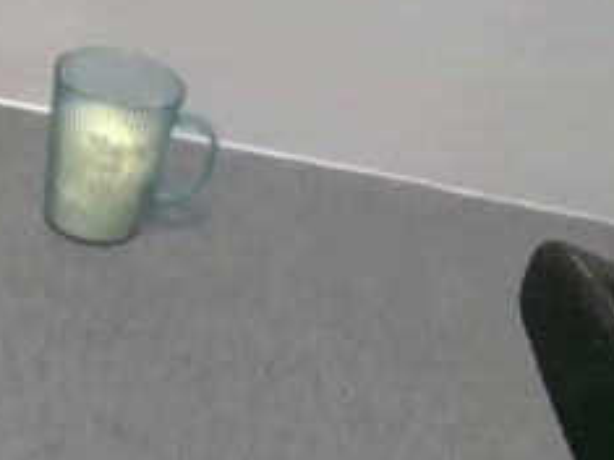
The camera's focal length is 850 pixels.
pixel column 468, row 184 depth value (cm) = 80.9
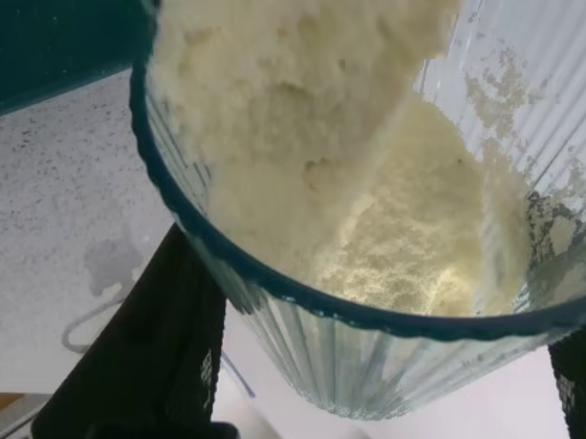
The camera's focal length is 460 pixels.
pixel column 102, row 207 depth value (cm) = 40.4
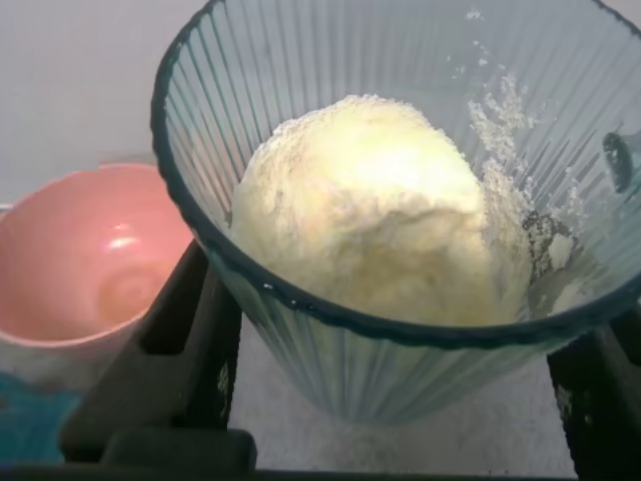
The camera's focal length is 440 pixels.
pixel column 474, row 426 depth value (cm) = 28.3
